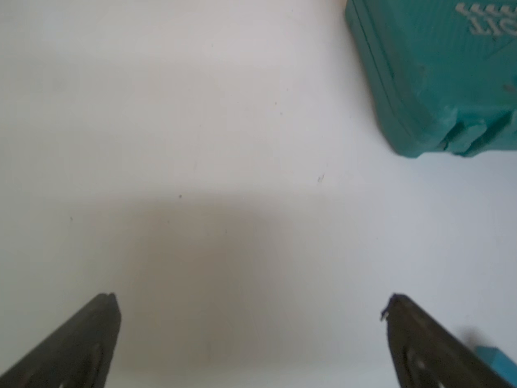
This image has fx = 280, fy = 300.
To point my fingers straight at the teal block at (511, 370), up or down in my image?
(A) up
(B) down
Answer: (B) down
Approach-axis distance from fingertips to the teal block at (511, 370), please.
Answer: 1.7 cm
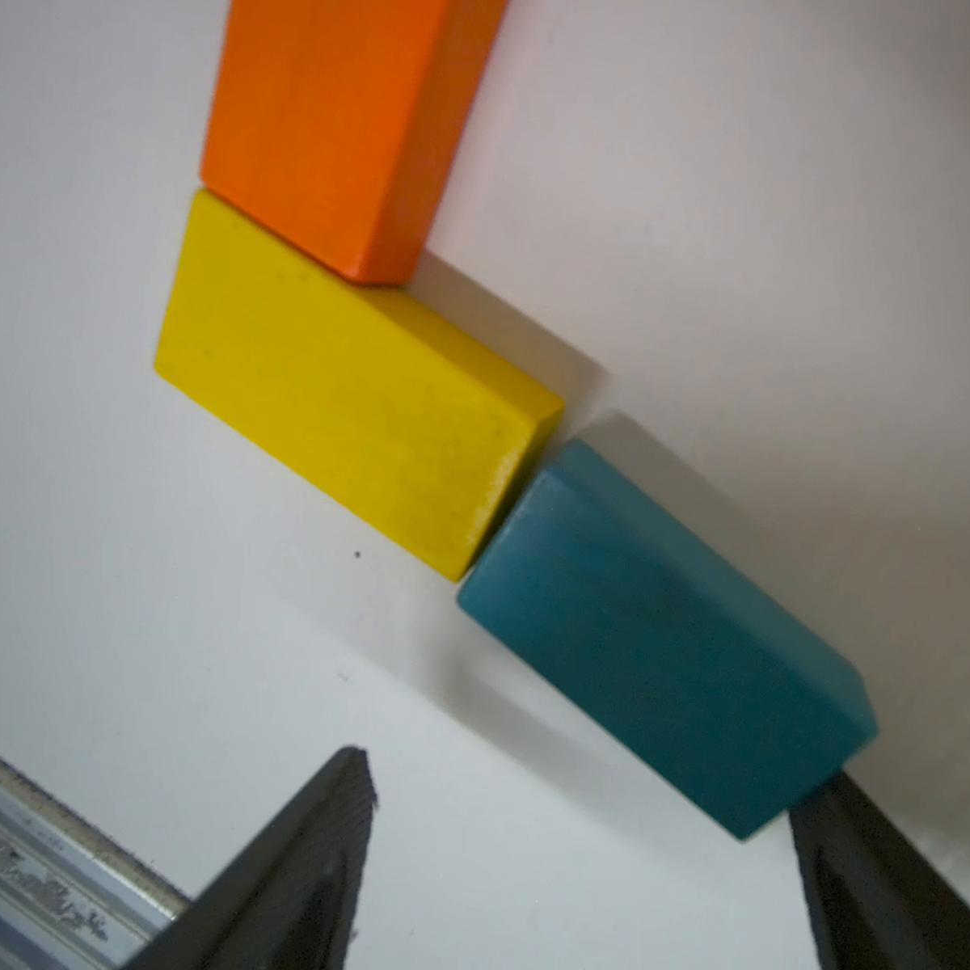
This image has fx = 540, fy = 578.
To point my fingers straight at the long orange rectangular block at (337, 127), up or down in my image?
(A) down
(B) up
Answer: (B) up
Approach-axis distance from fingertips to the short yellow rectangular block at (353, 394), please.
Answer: 1.5 cm
